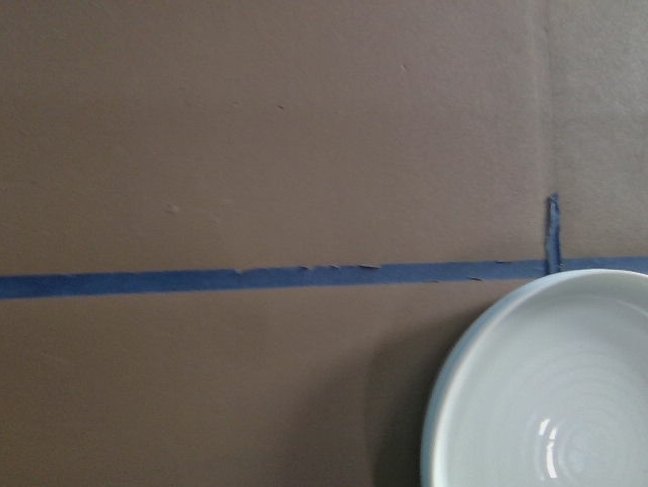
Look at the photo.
Operator: What's the distance from my viewpoint to the plate at (x=552, y=397)? Report lengths in cm. Return JSON.
Robot: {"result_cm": 23.9}
Operator: How far into the scene is the point at (x=433, y=33), counting from the camera? Report lengths in cm. Return JSON.
Robot: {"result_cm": 25.9}
Operator: Distance between the plate at (x=552, y=397) and the point at (x=209, y=79) please
Report lengths in cm. Return JSON.
Robot: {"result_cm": 23.3}
Operator: Where along the depth axis is the point at (x=475, y=175), counting from the camera? Report lengths in cm. Return JSON.
Robot: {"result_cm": 25.7}
